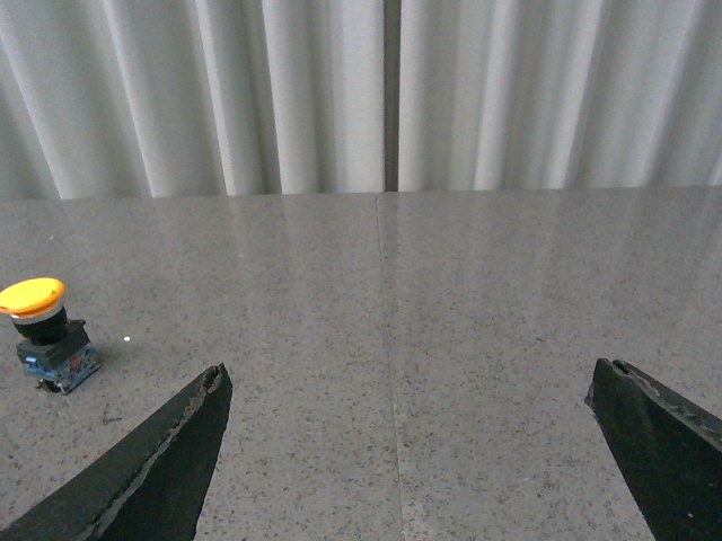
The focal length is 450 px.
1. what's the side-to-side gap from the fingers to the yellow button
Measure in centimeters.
left 23.0
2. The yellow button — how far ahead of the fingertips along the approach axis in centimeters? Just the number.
17.4
